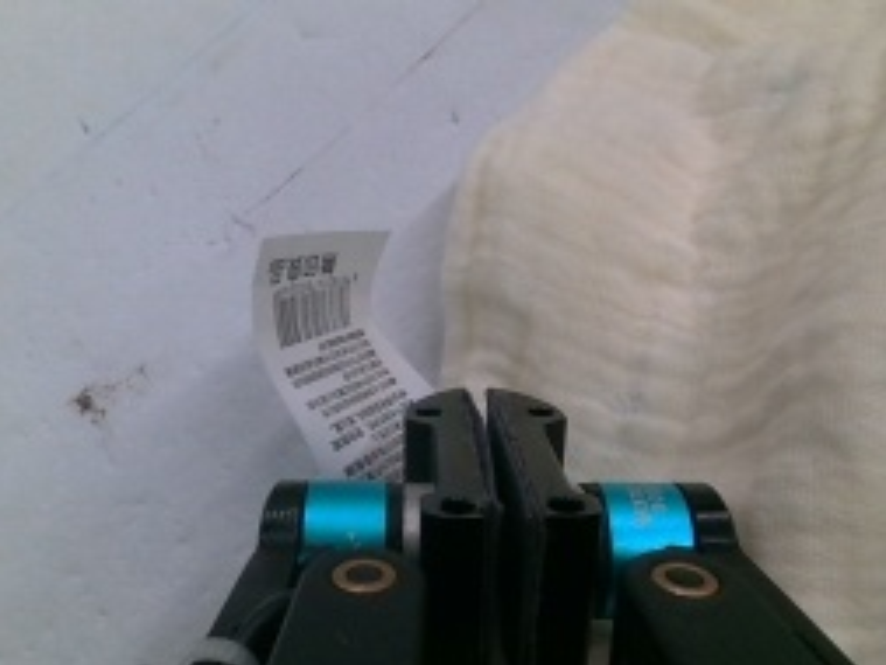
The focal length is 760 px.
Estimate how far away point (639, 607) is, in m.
0.068
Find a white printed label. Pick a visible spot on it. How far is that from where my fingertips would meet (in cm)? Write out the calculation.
Where the fingertips would meet: pixel (468, 470), depth ≈ 11.4 cm
White printed label: pixel (334, 351), depth ≈ 10.6 cm
Ahead = object depth − fingertip depth = 10.6 − 11.4 = -0.8 cm
Right of the fingertips ≈ -1.9 cm
Down from the fingertips ≈ -1.7 cm
Straight-line distance = √(ahead² + right² + down²) = √((-0.8)² + (-1.9)² + (-1.7)²) = 2.7 cm
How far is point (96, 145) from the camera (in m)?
0.143
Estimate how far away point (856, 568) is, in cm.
9.0
